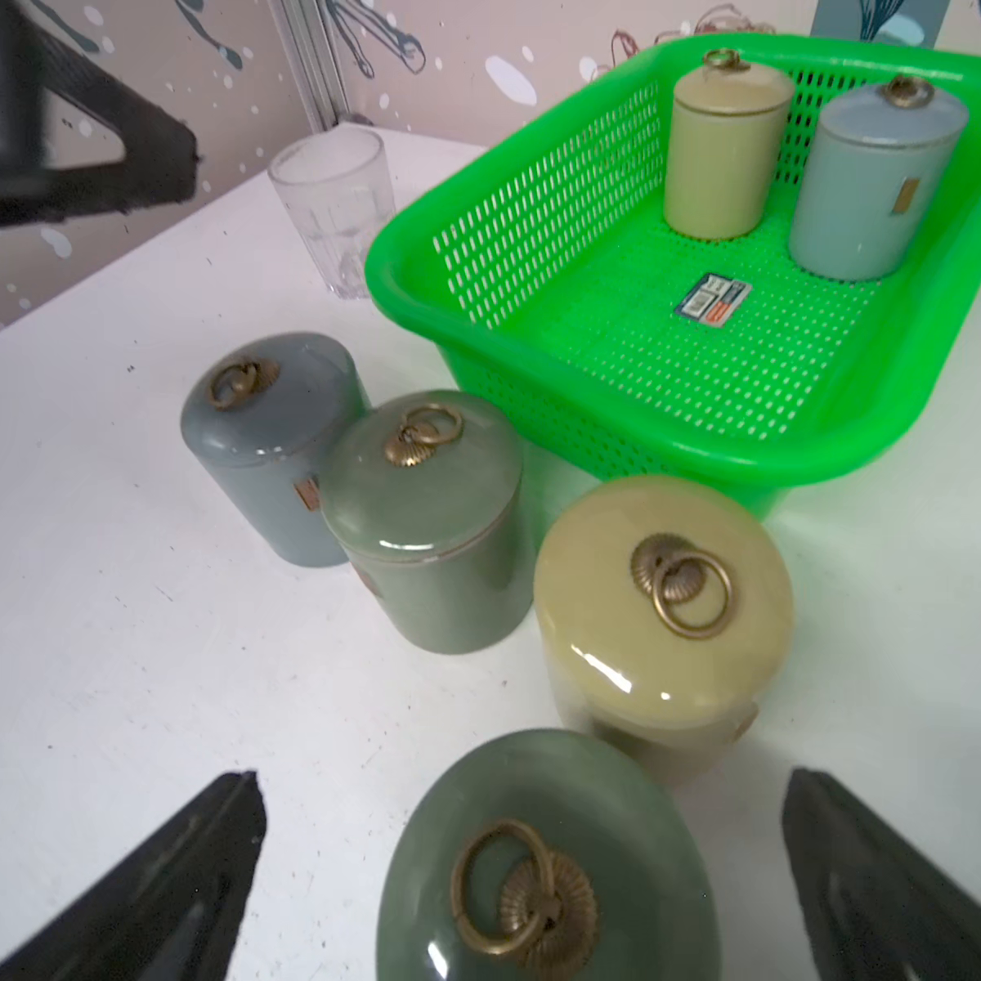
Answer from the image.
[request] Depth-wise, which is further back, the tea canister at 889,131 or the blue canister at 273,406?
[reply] The tea canister
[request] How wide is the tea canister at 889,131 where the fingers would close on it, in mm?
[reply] 78 millimeters
